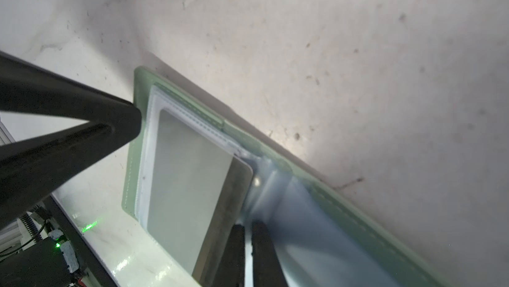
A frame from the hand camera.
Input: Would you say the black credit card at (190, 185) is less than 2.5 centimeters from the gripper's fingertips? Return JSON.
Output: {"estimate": false}
